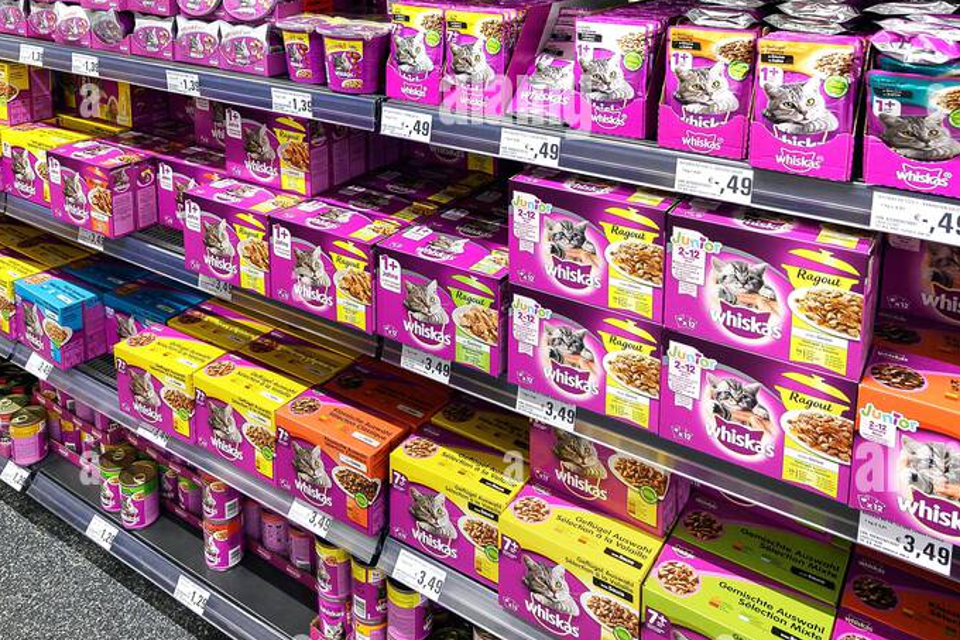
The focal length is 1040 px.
How far is the spot at pixel (651,95) from where the picture was taken? Answer in cm.
Answer:
86.7
depth from camera for the cat food box at (740,611)
Answer in cm.
Answer:
86.9
Depth order question: does the spot at pixel (547,178) come after the pink cat food box at (771,286) going away from the camera?
Answer:
yes
